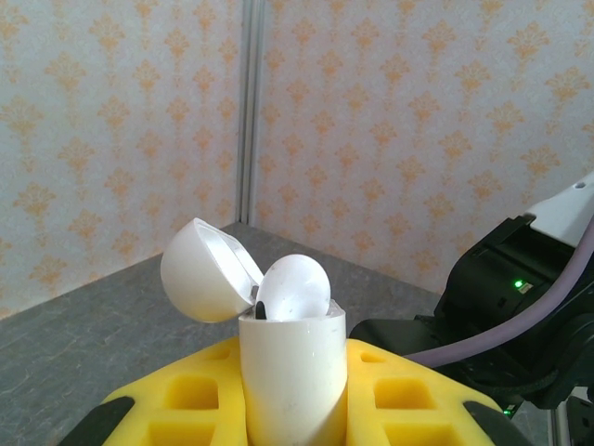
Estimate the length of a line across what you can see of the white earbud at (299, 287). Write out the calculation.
Physical span ~ 1.4 cm
Edges: (259, 287), (329, 287)
Span in pixels = 329 - 259 = 70 px
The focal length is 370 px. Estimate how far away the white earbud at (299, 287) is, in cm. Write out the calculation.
Distance = focal length * physical span / span in pixels = 370 * 1.4 / 70 = 7.4 cm
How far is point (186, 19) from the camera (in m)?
0.695
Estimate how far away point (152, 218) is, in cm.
76.0
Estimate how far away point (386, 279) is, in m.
0.759
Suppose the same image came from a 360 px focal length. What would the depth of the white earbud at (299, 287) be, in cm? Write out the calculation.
Distance = focal length * physical span / span in pixels = 360 * 1.4 / 70 = 7.2 cm
